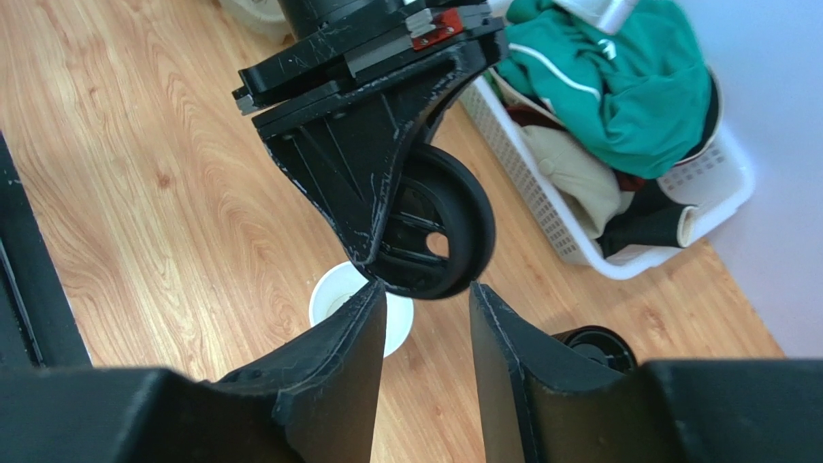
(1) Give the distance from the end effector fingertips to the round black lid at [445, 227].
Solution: about 65 mm
